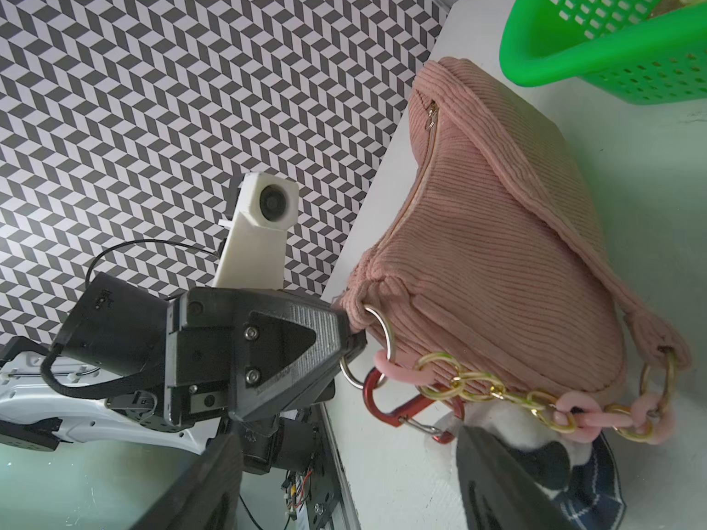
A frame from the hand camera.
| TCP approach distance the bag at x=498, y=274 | 7.4 centimetres. |
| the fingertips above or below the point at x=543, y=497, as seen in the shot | Above. |
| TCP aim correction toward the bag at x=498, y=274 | 8.4 centimetres to the right / 1.4 centimetres up. |
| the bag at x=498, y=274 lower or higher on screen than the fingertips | Higher. |
